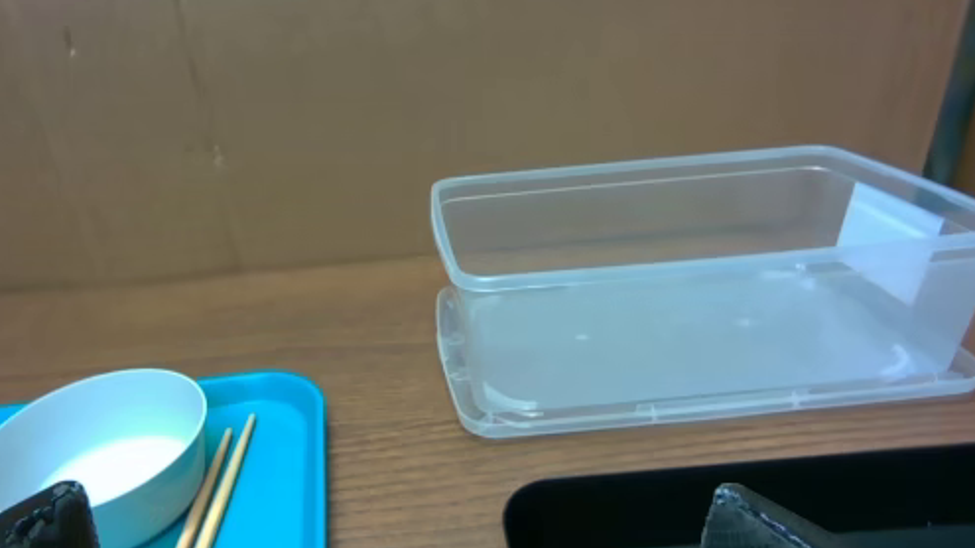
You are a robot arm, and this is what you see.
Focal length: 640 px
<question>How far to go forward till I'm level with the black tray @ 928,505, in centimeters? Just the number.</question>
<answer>15.6</answer>
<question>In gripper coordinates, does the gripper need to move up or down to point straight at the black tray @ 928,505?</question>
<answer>down</answer>
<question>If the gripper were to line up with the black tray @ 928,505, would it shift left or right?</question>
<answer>right</answer>
